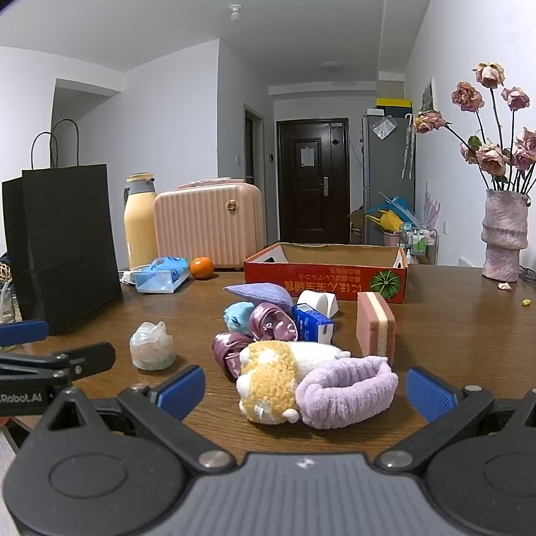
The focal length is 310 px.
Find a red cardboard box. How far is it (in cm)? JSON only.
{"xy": [327, 278], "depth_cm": 59.9}
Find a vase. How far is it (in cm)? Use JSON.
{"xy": [506, 237], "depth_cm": 66.2}
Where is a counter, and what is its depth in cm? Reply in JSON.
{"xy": [473, 349], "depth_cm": 40.4}
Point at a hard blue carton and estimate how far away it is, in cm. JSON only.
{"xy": [312, 324], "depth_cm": 39.0}
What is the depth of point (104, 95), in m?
2.524
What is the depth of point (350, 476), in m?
0.051
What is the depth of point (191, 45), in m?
2.351
